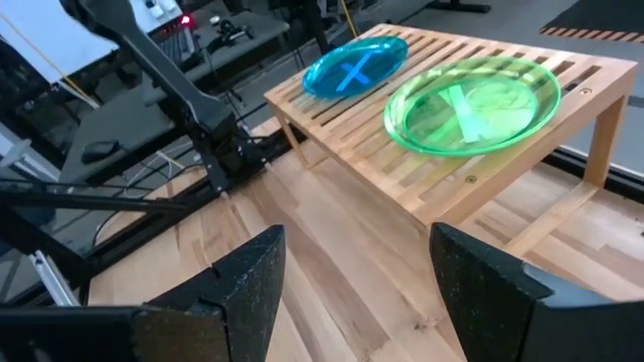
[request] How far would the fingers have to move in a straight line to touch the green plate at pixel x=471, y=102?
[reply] about 27.9 centimetres
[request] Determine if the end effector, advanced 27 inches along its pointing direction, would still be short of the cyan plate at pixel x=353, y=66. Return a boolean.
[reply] false
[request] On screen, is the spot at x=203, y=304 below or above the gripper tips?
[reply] below
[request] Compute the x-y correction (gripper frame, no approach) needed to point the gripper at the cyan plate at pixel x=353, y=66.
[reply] right: 2.6 centimetres / up: 4.5 centimetres
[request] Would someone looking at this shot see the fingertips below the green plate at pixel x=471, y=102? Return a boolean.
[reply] true
